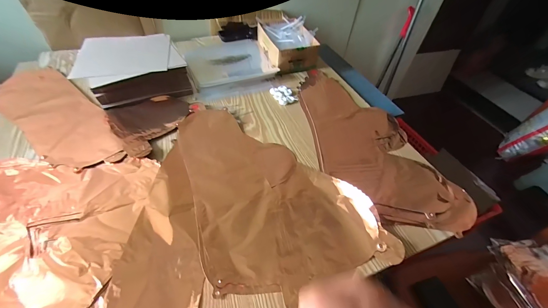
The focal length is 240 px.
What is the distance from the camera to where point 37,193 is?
1.303ft

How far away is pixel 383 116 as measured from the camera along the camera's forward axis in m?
0.575

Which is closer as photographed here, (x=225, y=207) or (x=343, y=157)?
(x=225, y=207)

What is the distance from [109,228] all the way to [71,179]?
137 millimetres

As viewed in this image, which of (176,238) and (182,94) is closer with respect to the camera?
(176,238)

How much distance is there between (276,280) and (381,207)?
213 mm

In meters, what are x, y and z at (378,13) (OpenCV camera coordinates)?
(0.529, -0.710, 1.203)

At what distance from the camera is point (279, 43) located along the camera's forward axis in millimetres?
673

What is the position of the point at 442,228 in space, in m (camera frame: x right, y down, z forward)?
(0.275, 0.121, 0.388)

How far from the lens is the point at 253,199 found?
0.406 m

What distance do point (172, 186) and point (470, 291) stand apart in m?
0.796

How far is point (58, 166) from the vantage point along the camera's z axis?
0.429 m

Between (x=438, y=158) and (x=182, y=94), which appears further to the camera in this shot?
(x=438, y=158)

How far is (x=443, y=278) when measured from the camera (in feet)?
2.260

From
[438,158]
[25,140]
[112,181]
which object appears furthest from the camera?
[438,158]

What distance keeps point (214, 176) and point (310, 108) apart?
0.289 meters

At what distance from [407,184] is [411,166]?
44 mm

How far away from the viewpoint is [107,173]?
0.422 meters

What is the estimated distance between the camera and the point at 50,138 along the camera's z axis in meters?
0.471

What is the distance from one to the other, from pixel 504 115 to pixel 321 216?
2.648m

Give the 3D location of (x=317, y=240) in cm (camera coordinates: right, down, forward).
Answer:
(6.6, 13.1, 35.9)

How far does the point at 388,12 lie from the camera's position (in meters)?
1.152

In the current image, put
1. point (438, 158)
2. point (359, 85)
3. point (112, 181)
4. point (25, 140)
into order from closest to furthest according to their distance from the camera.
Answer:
point (112, 181)
point (25, 140)
point (359, 85)
point (438, 158)
